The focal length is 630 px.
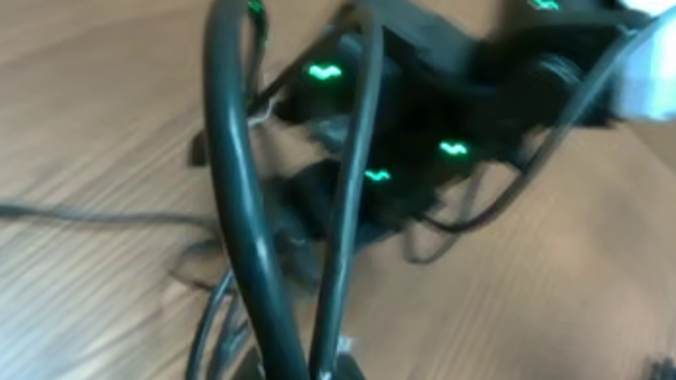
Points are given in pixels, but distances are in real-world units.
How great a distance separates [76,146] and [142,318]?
0.459 feet

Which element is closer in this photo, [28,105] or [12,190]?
[12,190]

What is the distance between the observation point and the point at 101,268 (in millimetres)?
415

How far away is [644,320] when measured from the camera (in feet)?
2.325

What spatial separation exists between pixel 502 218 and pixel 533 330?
126 millimetres

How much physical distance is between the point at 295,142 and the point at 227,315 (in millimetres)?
189

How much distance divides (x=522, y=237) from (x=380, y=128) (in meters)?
0.357

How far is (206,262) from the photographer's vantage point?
1.506 feet

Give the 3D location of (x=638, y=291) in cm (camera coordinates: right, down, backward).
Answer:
(34.1, 11.5, -73.7)

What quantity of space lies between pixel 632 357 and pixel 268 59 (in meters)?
0.478

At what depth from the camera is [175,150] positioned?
1.639 ft

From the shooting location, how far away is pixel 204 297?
0.444m

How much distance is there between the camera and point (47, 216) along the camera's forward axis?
0.414 metres

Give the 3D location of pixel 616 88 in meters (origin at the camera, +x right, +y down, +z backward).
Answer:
(0.134, -0.049, -0.306)

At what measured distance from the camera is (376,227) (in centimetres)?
42.2

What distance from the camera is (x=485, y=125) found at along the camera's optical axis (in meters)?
0.332

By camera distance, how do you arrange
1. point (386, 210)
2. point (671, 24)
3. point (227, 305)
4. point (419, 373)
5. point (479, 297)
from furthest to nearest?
point (479, 297) → point (419, 373) → point (227, 305) → point (386, 210) → point (671, 24)

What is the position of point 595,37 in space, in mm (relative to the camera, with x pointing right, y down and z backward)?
(119, -71, -293)

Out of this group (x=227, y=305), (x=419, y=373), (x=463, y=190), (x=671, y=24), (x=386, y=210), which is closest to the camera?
(x=671, y=24)

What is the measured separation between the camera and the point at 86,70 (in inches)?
19.55

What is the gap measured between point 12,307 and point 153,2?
326 millimetres

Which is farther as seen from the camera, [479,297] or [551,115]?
[479,297]

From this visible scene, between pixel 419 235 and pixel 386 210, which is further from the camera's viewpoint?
pixel 419 235
